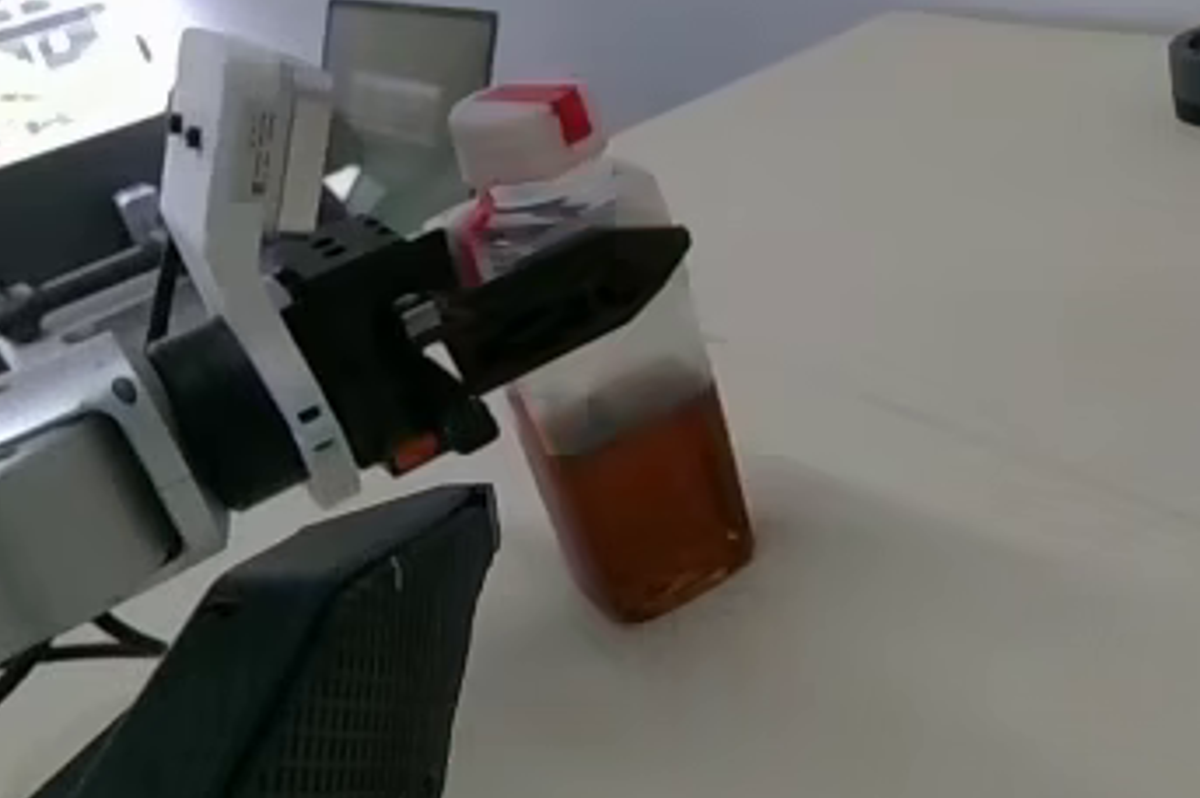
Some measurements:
[request] Based on the image, is the white cap seen at <516, 134> less than 70 millimeters across? Yes or no?
[reply] Yes
[request] Is the bottle located up or down from the white cap seen at <516, 134>, as seen in the picture?
[reply] Down
